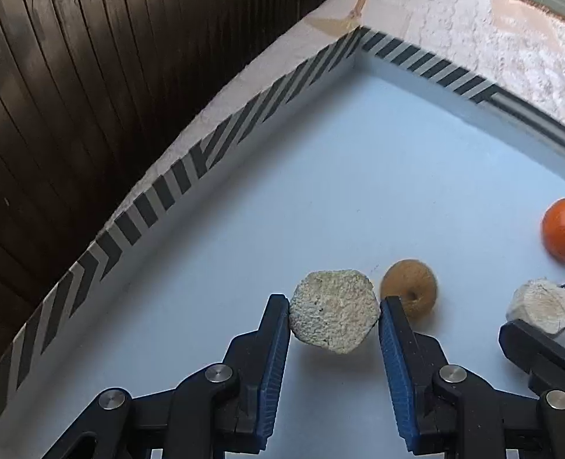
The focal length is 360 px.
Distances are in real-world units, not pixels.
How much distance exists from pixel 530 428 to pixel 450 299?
3.78 inches

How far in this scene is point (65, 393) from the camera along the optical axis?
12.7cm

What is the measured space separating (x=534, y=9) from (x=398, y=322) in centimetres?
55.8

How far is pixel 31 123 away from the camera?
20.5 centimetres

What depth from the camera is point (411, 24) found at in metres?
0.290

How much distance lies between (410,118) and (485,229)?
87 mm

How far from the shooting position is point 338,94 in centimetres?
21.9

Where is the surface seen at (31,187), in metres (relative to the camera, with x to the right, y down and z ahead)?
(-0.194, -0.030, 0.225)

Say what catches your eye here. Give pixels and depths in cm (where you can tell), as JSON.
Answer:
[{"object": "dark slatted panel", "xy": [46, 17]}, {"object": "tray", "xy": [198, 156], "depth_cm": 15.6}, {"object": "brown round fruit", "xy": [410, 288], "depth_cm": 13.3}]

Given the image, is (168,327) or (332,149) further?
(332,149)

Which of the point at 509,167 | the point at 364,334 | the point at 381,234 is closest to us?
the point at 364,334

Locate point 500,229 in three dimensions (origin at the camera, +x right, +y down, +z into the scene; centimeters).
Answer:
(11.6, 0.1, 16.6)

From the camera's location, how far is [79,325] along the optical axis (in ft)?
0.443

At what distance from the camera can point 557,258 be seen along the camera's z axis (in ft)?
0.507

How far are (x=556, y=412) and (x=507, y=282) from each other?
11.0 cm

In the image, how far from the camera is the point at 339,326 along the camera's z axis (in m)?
0.113

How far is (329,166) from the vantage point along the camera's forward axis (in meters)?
0.189

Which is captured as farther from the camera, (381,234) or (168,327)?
(381,234)
